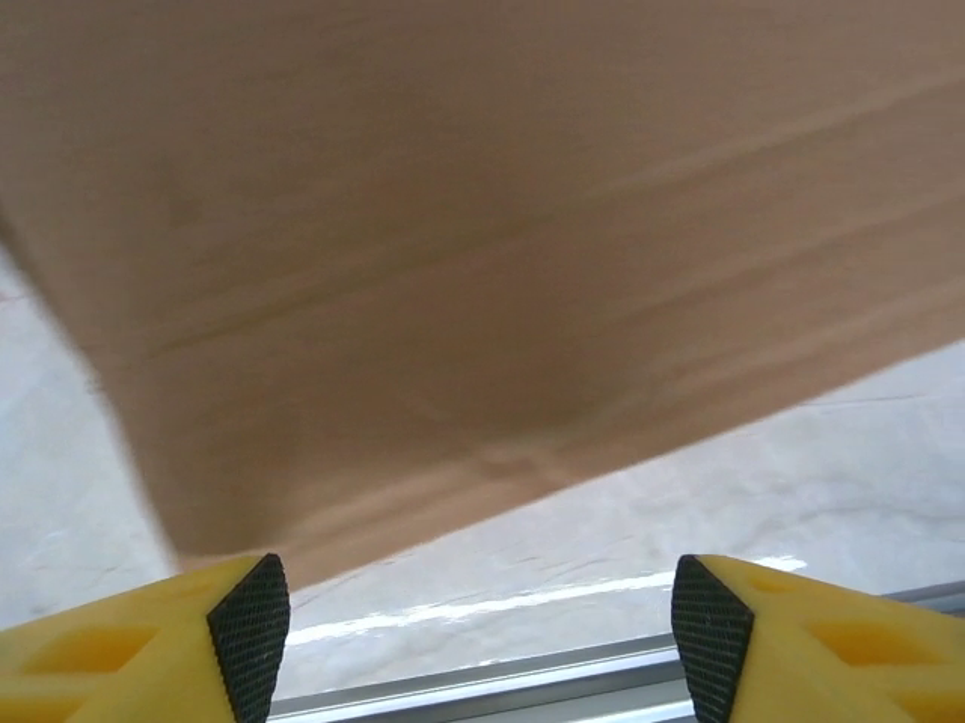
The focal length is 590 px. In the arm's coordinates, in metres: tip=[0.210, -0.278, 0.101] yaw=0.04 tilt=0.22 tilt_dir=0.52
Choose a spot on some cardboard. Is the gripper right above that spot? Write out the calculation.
Cardboard: pixel (403, 267)
Spot straight below the gripper: (418, 388)
Gap right in the image ≈ -0.003 m
Gap up in the image ≈ 0.035 m
Image right, in the arm's axes = (cos(yaw), sin(yaw)) = (cos(0.04), sin(0.04)) = (0.999, 0.040)
Image up, in the arm's axes = (-sin(yaw), cos(yaw)) = (-0.040, 0.999)
Move = gap right · image right + gap up · image up = -0.003 · (0.999, 0.040) + 0.035 · (-0.040, 0.999) = (-0.004, 0.035) m
New position = tip + move = (0.210, -0.278) + (-0.004, 0.035) = (0.206, -0.243) m
Distance to move = √((-0.004)² + 0.035²) = 0.035 m
Lined up (within 0.02 m)? 0.035 ≥ 0.02, so no
